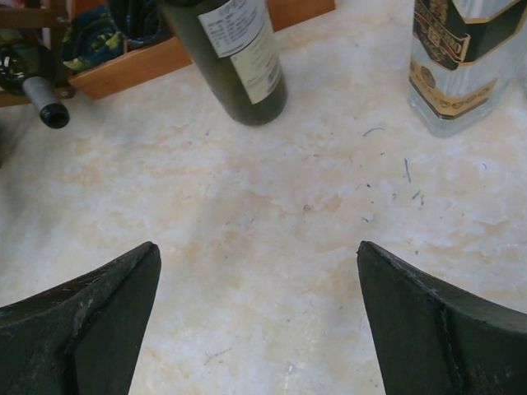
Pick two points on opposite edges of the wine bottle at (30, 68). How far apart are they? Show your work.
Physical size: about 7.1 cm
Endpoints: (4, 88), (51, 53)
Apparent size = sqrt((51 - 4)^2 + (88 - 53)^2) = 59 px
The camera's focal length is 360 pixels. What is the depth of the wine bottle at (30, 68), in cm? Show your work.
Distance = focal length * physical size / apparent size = 360 * 7.1 / 59 = 43.3 cm
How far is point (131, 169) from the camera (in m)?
0.444
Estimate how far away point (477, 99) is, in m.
0.284
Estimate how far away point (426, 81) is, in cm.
29.0
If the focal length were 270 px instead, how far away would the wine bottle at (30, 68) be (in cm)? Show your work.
Distance = focal length * physical size / apparent size = 270 * 7.1 / 59 = 32.5 cm
